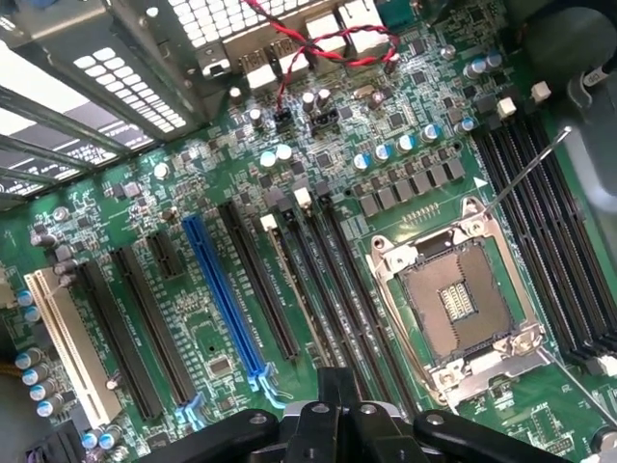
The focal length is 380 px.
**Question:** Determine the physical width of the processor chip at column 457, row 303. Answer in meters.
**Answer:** 0.049 meters

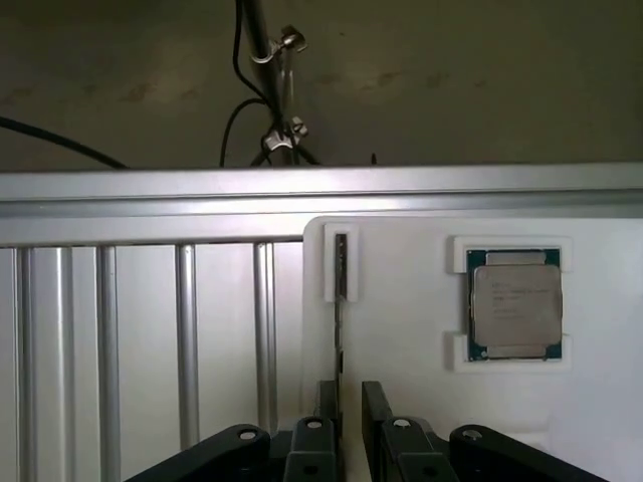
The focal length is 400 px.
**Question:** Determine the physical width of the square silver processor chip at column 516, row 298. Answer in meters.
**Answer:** 0.042 meters

